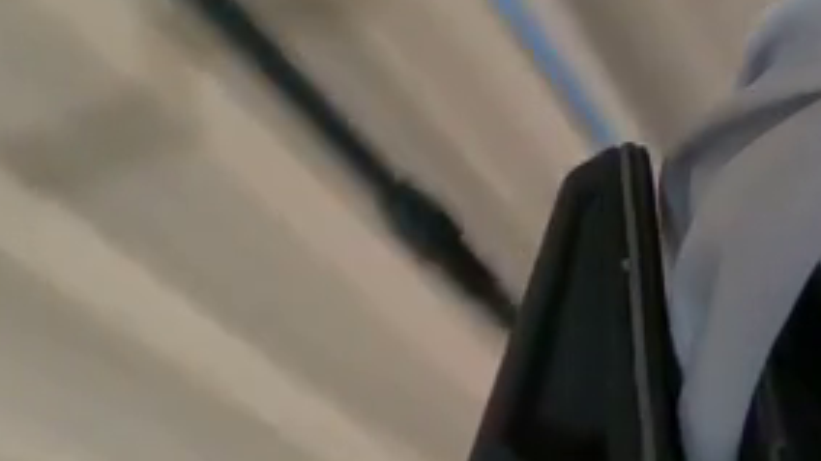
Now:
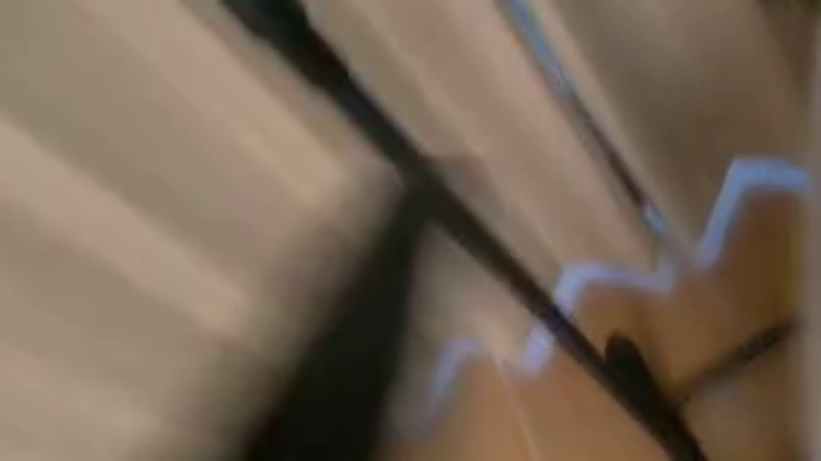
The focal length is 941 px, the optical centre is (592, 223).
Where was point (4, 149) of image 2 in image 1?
[182, 324]
